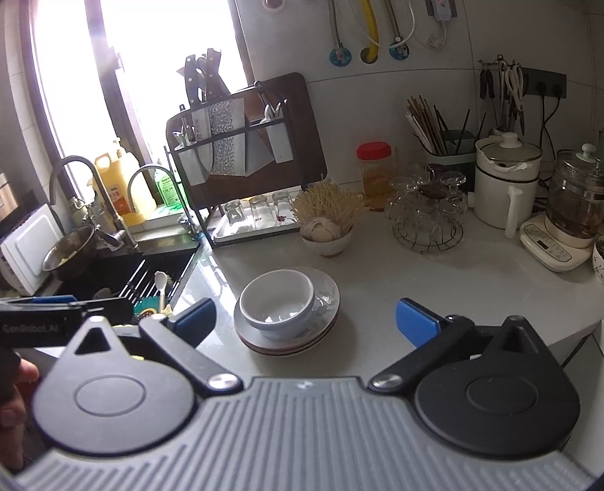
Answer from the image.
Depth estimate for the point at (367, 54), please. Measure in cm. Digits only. 59.8
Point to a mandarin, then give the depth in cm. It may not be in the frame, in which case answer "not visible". not visible
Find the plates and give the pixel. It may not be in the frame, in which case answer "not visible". (292, 343)
